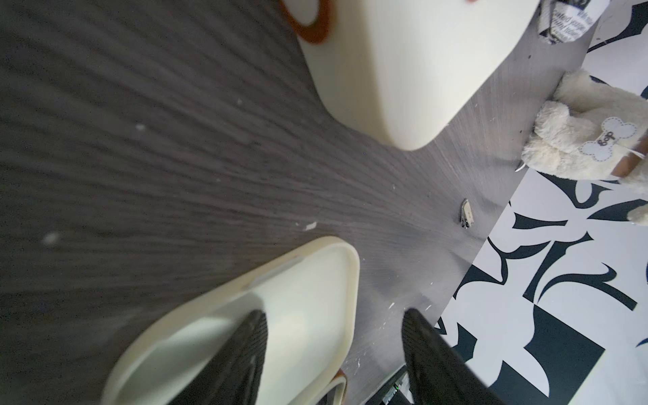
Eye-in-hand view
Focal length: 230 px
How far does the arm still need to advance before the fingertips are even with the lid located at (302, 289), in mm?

13 millimeters.

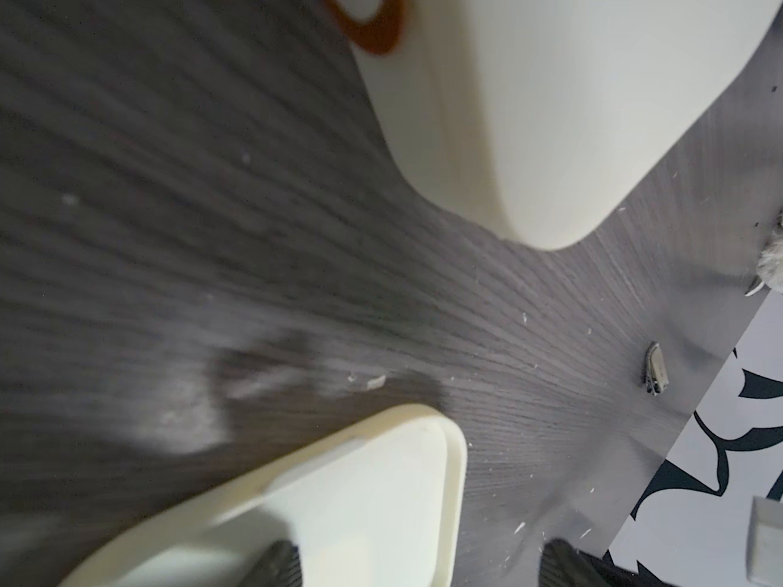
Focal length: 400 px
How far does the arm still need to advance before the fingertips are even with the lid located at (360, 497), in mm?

14 millimeters.

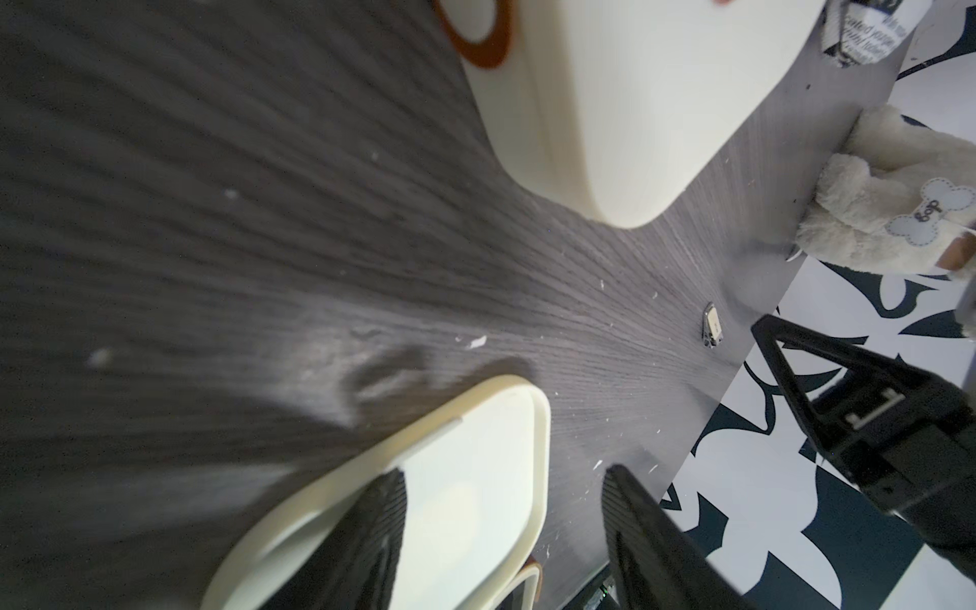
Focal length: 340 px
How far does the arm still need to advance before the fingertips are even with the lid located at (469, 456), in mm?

15 millimeters.

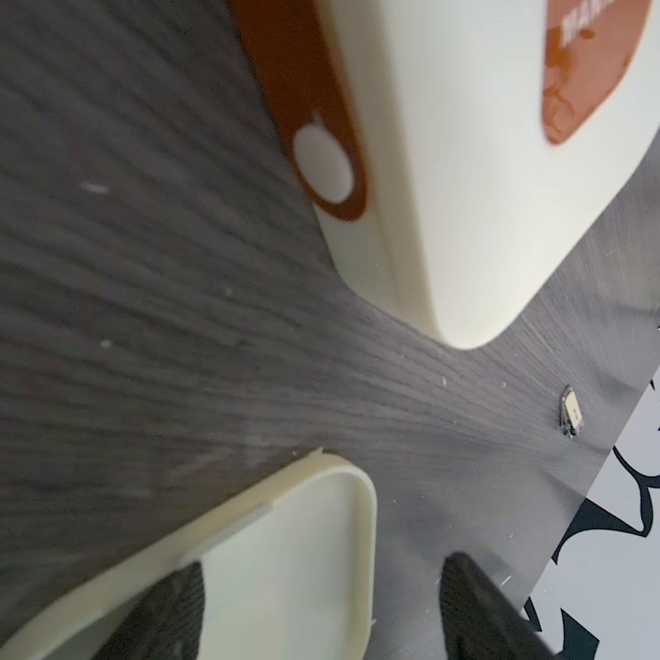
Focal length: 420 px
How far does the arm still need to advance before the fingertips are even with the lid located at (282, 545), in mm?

17 millimeters.

